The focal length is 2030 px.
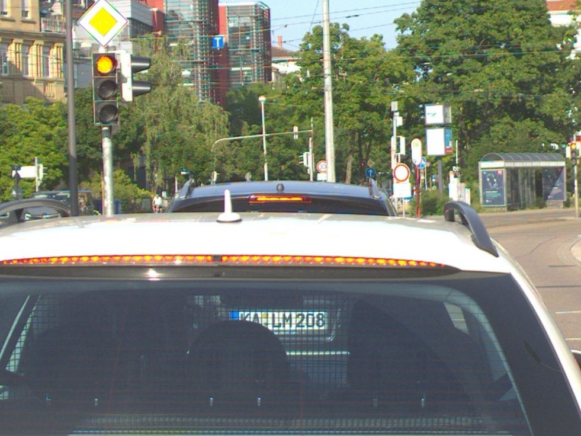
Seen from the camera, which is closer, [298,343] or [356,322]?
[298,343]

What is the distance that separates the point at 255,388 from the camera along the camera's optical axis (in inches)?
152

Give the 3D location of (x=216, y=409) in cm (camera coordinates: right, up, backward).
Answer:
(-12, -32, -341)

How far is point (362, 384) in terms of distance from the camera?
347cm

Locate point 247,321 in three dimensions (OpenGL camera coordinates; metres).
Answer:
(-0.08, -0.18, -3.62)

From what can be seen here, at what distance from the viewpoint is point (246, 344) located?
3.61 meters

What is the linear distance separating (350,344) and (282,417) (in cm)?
18

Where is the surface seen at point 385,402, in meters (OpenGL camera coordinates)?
(0.16, -0.31, -3.45)

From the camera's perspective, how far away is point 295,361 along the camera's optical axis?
11.7ft

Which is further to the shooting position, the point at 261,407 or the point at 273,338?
the point at 273,338

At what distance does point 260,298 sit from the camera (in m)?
3.66

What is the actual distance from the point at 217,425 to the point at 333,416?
198mm

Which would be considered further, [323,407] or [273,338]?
[273,338]

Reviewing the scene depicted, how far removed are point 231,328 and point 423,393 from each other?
1.18 ft

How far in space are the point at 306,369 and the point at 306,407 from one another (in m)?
0.33

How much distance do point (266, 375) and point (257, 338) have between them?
0.75 feet

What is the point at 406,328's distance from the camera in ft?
11.8

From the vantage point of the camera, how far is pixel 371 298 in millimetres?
3702

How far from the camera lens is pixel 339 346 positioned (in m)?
3.66

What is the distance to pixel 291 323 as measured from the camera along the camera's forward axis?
12.1 feet

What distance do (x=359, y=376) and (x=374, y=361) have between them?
0.21 ft
